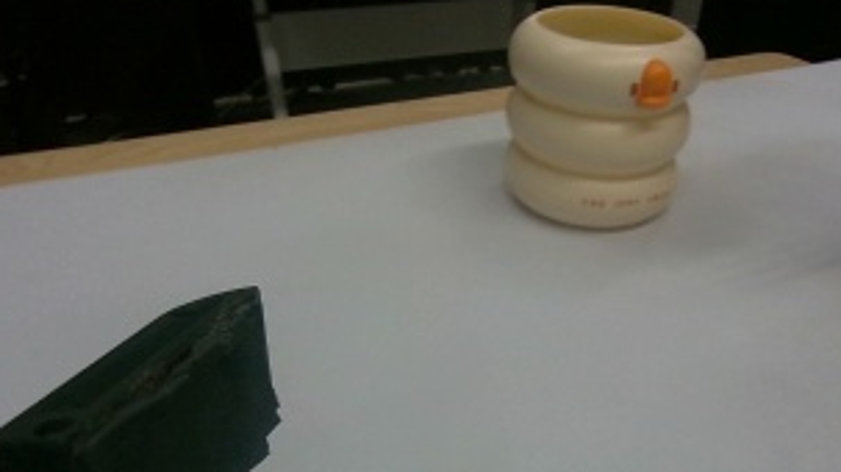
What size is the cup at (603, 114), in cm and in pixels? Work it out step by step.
True span ≈ 13.1 cm
Endpoints: (597, 229), (609, 7)
Span in the image = sqrt((609 - 597)^2 + (229 - 7)^2) = 222 px
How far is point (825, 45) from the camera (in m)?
1.138
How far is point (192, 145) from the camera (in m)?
0.445
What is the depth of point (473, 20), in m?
1.778
